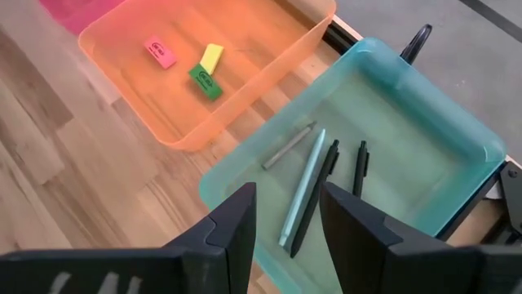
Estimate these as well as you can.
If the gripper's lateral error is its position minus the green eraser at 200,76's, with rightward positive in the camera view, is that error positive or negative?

positive

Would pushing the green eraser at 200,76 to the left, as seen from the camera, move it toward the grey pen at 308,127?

no

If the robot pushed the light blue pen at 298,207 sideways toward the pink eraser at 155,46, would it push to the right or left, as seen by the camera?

left

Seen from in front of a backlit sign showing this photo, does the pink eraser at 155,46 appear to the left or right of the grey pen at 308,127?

left

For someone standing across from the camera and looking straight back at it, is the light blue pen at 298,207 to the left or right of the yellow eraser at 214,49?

left

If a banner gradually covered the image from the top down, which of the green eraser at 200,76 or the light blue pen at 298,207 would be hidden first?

the green eraser

